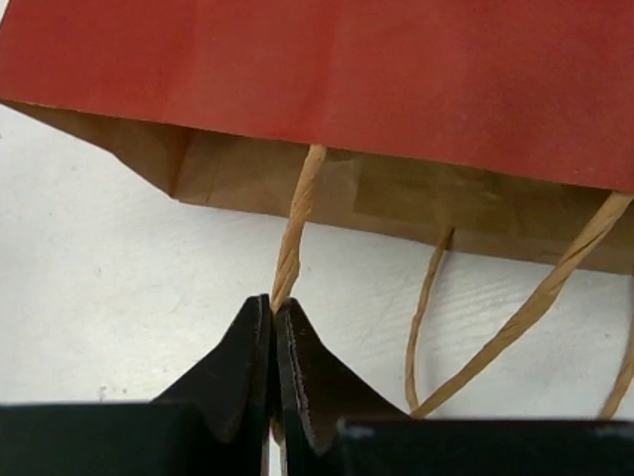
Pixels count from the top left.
How far does the camera sit from the surface at (424, 191)? Reply in plain English.
Depth: 24.7 cm.
Work out how far the surface at (593, 15) is from the camera's viewpoint. Reply in plain English.
The surface at (593, 15) sits about 13.5 cm away.
Tell me: the surface at (421, 232) or the surface at (320, 37), which is nearer the camera? Reply in plain English.
The surface at (320, 37), I think.
Find the real distance, not the image one, between the surface at (88, 69) and the surface at (206, 211). Reply in plain English.
It comes to 13.2 cm.
Tell me the distance from the viewpoint to the surface at (88, 69). Reply in plain English.
Close to 16.8 cm.
